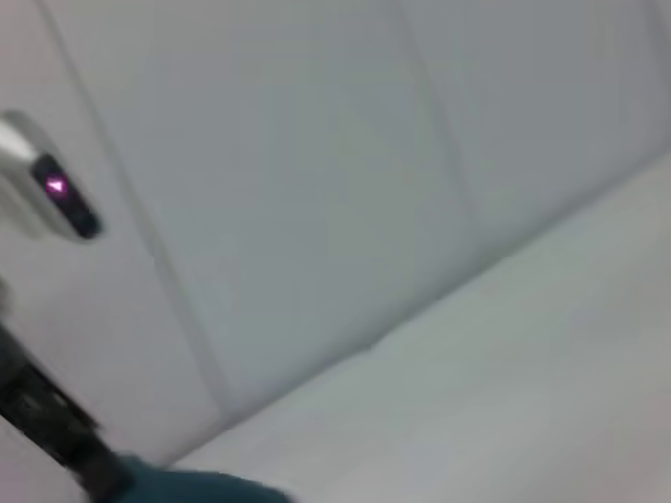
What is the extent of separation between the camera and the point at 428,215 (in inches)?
38.22

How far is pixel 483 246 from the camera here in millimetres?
1015

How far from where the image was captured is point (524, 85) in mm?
1038

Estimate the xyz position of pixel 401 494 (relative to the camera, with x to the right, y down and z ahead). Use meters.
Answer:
(0.046, 0.170, 0.578)

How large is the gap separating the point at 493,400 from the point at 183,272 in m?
0.336

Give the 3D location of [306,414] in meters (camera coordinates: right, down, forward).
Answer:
(-0.028, 0.159, 0.805)

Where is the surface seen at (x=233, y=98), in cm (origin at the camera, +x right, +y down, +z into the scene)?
(-10.5, -15.9, 84.4)

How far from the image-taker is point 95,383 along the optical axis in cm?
78.1

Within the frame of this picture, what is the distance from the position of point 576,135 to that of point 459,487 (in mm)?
662

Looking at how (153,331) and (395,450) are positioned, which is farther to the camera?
(153,331)

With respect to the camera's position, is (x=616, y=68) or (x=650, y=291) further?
(x=616, y=68)

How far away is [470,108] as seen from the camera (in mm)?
996

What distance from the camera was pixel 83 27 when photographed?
2.527ft

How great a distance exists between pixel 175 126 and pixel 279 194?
0.430 ft

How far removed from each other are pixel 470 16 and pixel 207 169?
15.36 inches

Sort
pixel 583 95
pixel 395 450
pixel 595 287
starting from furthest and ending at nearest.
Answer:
pixel 583 95 > pixel 595 287 > pixel 395 450

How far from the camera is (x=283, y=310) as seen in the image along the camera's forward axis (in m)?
0.877

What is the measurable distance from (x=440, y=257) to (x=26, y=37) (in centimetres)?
51.0

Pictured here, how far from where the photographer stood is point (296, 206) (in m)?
0.882

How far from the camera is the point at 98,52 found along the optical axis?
0.777m

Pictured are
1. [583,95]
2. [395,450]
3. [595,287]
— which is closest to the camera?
[395,450]

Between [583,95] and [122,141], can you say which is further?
[583,95]

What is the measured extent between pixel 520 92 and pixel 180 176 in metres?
0.462
